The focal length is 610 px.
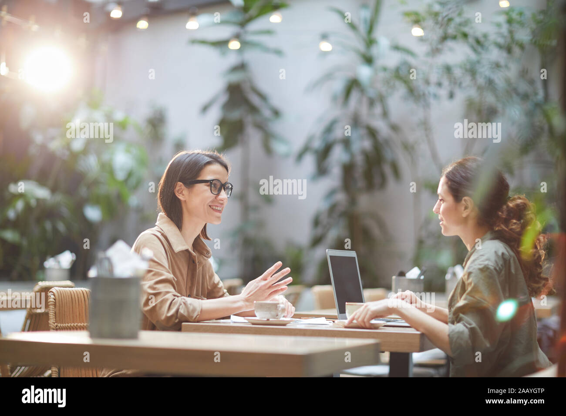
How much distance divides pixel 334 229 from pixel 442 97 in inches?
70.9

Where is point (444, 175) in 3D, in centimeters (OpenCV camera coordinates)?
(56, -11, 213)

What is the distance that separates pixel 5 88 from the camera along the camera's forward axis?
6.35 meters

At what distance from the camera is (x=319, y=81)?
21.5 feet

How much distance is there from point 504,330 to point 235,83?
17.6 ft

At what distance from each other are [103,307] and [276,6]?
217 inches

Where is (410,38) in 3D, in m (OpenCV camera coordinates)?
(1.43, -1.89, 6.86)

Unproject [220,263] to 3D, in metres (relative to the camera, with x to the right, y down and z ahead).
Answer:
(-0.71, 0.62, 6.91)

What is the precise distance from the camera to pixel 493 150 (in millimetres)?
835

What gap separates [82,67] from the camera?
26.7ft

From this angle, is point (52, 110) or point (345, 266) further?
point (52, 110)

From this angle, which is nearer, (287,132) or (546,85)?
(546,85)

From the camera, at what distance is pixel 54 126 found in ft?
24.1

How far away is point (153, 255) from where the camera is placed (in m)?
2.04

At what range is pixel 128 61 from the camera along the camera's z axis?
8586 millimetres

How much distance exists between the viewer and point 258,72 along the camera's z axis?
7.93 meters

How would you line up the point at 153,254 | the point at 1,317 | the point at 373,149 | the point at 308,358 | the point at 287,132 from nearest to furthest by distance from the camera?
1. the point at 308,358
2. the point at 153,254
3. the point at 1,317
4. the point at 373,149
5. the point at 287,132

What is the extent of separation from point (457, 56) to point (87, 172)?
14.6 feet

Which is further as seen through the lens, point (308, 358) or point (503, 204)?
point (503, 204)

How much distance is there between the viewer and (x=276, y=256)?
7.27 meters

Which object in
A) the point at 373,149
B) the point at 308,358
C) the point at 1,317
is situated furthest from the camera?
the point at 373,149

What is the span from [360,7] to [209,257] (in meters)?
5.29

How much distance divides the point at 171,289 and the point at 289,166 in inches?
224
